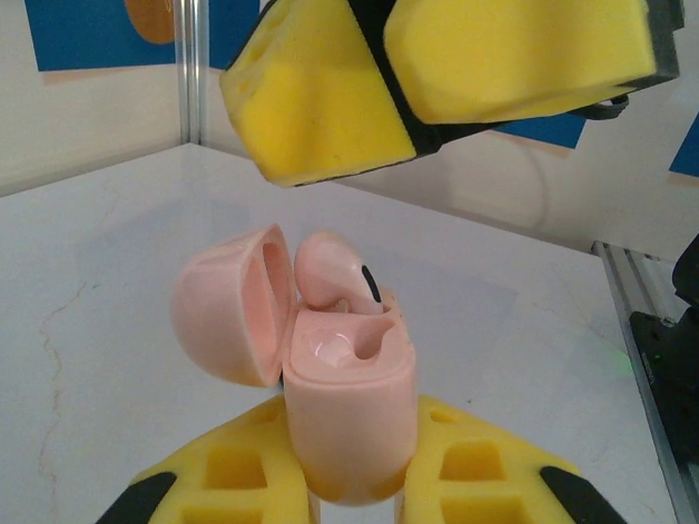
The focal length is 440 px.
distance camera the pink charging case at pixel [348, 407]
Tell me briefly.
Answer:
Around 0.058 meters.
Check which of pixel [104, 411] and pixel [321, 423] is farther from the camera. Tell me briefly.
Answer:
Pixel [104, 411] is the farther one.
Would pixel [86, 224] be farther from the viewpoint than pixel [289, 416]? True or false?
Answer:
True
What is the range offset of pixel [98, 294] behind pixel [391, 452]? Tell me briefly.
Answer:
0.323 meters, approximately.
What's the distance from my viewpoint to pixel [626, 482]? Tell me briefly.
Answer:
Somewhere near 0.295 meters.
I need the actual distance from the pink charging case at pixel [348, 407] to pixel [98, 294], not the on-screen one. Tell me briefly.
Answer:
roughly 0.396 meters
